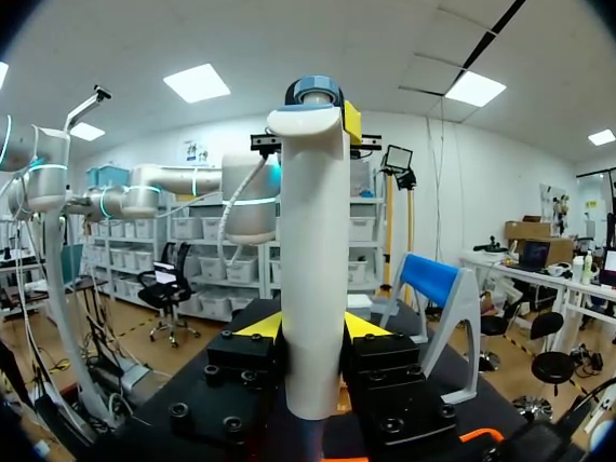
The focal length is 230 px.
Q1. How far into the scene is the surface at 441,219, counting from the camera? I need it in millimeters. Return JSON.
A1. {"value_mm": 2529}

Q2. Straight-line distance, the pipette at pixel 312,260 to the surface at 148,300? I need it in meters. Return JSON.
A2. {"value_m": 2.212}

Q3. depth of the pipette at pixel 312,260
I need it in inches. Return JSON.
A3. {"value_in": 3.1}

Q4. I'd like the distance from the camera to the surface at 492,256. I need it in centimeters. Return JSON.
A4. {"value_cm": 172.6}

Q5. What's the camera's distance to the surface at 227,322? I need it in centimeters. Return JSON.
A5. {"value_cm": 236.2}

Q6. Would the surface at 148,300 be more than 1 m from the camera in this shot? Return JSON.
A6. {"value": true}

